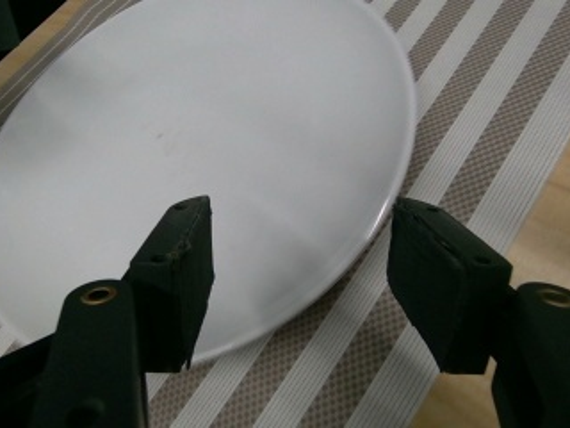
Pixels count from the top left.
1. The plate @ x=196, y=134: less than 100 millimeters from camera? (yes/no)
no
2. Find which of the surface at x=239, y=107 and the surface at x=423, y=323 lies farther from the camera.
the surface at x=239, y=107
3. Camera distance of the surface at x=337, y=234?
137 millimeters
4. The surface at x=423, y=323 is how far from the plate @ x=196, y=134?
131 millimeters
